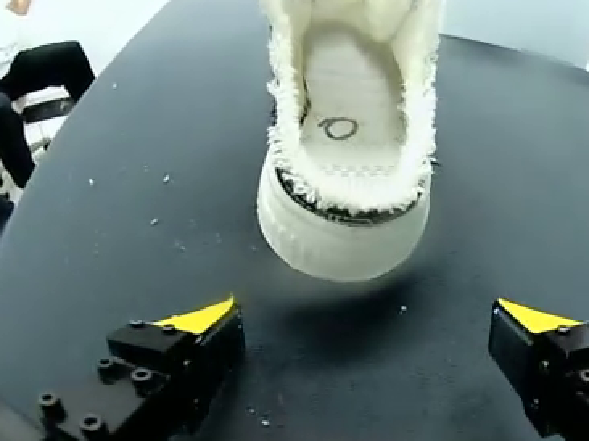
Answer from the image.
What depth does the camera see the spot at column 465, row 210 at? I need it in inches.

It's roughly 6.4in from the lens.

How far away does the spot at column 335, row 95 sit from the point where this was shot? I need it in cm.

Looks like 21.8cm.

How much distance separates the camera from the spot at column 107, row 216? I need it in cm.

About 16.1cm.

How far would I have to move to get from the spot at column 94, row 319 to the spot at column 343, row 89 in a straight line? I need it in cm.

20.8cm or so.

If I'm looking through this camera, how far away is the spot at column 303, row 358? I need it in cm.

Maybe 11.8cm.

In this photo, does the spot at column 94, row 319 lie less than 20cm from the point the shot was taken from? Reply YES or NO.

YES

